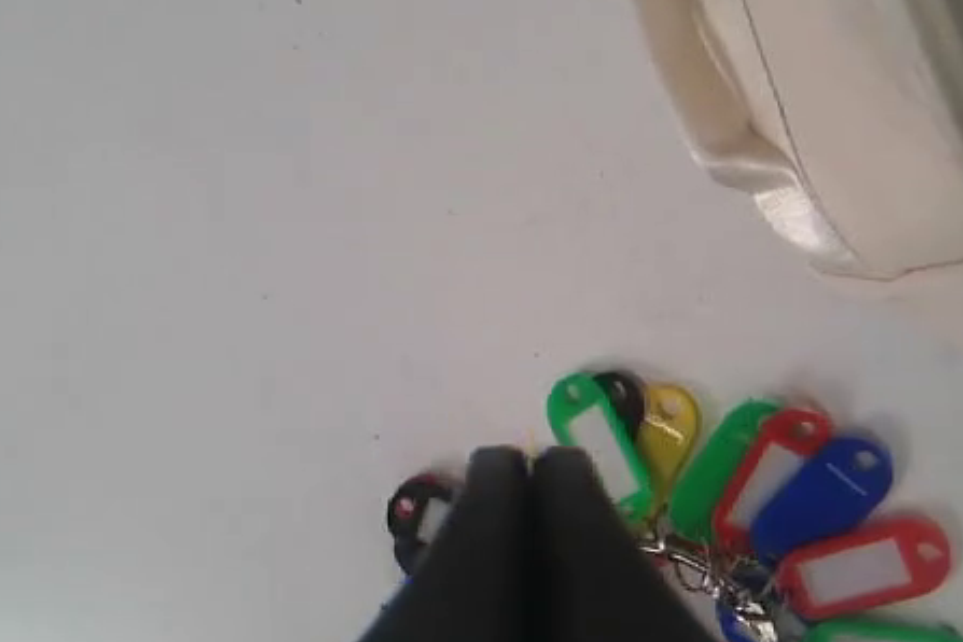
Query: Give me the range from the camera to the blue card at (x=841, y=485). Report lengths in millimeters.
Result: 296
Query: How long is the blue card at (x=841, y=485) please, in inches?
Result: 1.8
